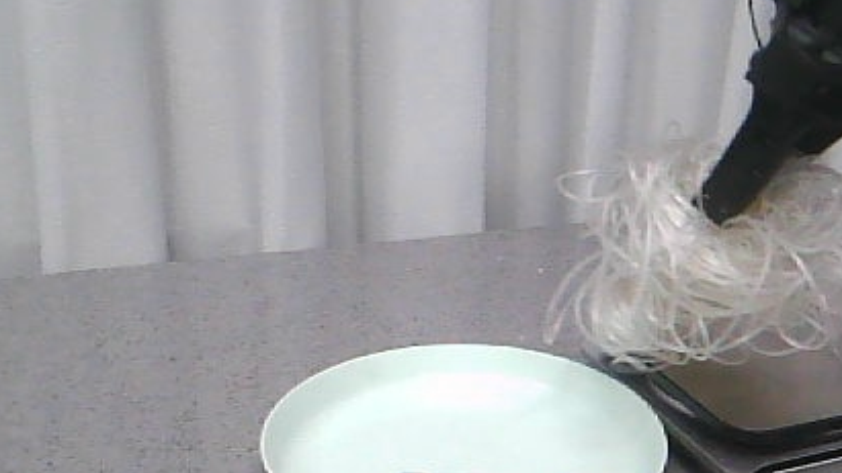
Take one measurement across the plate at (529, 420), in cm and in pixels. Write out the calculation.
Physical span ≈ 18.3 cm
Edge pixels: (261, 451), (666, 446)
Span in pixels = √((666 - 261)² + (451 - 446)²) = 405 px
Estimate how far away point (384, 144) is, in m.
0.780
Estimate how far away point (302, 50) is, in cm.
70.3
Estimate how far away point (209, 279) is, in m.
0.683
